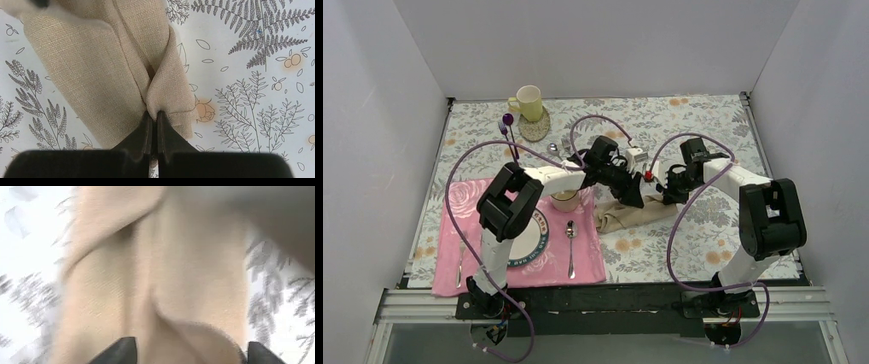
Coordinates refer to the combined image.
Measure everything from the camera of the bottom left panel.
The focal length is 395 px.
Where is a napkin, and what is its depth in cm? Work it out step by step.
Location: (182, 287)
Opposite edges: (58, 320), (246, 311)
Span in pixels = √((246 - 58)² + (320 - 311)²) = 188 px
True span ≈ 9.6 cm
Distance from the camera = focal length × true span / span in pixels = 395 × 9.6 / 188 = 20.2 cm
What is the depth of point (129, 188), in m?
0.180
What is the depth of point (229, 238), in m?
0.206
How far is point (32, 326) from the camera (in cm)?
16.6
